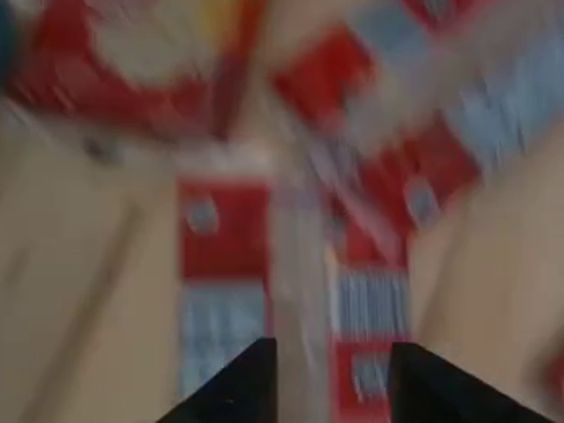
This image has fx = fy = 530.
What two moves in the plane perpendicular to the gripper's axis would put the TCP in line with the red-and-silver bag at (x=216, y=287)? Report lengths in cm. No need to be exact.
left: 4 / down: 3

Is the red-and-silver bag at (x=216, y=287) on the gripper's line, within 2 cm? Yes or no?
no

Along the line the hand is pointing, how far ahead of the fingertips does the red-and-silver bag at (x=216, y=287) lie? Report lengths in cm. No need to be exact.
12

